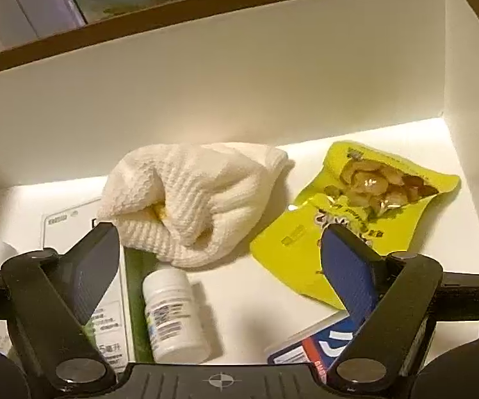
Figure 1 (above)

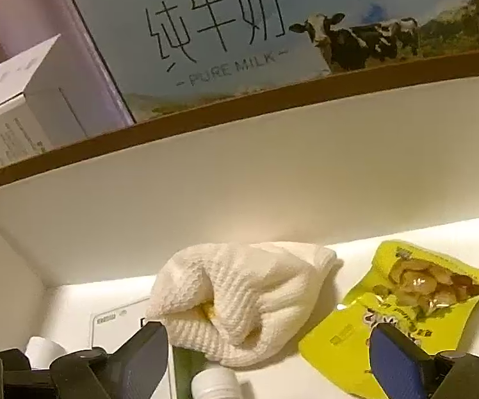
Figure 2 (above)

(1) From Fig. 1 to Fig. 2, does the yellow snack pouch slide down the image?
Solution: yes
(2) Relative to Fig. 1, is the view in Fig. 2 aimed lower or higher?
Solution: higher
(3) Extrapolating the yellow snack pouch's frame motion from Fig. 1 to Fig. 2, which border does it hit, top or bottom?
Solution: bottom
